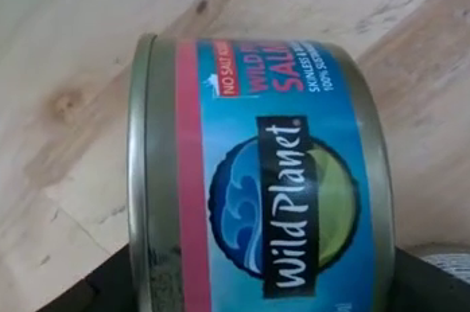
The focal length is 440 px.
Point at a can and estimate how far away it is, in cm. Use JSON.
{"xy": [260, 219], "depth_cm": 6.8}
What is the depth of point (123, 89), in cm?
15.4
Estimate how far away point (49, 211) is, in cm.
17.2
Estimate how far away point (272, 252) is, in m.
0.069
